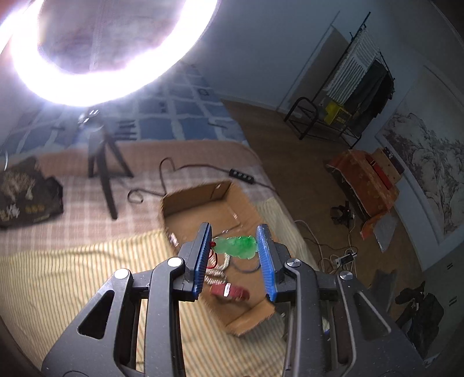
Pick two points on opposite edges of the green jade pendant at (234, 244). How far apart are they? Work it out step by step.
True size ≈ 1.5 cm
Edge pixels: (234, 236), (235, 257)
Size in the image = √((235 - 234)² + (257 - 236)²) = 21 px
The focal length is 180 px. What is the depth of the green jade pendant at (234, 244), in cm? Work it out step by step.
Depth = focal length × true size / size in the image = 180 × 1.5 / 21 = 12.9 cm
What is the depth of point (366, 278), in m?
0.876
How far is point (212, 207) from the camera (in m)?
0.389
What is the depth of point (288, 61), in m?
1.487
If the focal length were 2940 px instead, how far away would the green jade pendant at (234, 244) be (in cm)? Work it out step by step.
Depth = focal length × true size / size in the image = 2940 × 1.5 / 21 = 210.0 cm
